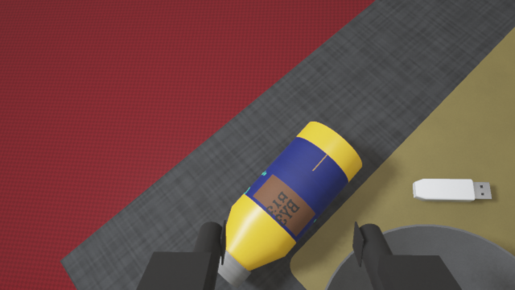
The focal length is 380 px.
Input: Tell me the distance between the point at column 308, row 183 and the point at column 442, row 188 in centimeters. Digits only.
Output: 10.0
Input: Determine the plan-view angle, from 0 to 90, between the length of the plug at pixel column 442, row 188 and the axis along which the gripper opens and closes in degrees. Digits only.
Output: 2
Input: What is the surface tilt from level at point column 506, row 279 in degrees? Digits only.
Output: 48
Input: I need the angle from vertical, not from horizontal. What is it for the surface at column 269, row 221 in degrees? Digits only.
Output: 78
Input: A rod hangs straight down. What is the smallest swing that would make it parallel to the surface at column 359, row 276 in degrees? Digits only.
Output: 42
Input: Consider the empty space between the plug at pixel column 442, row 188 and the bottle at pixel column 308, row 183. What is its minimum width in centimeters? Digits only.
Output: 4.1
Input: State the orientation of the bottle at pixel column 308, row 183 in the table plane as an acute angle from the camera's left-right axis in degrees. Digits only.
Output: 47
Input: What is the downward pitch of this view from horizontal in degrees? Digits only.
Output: 69
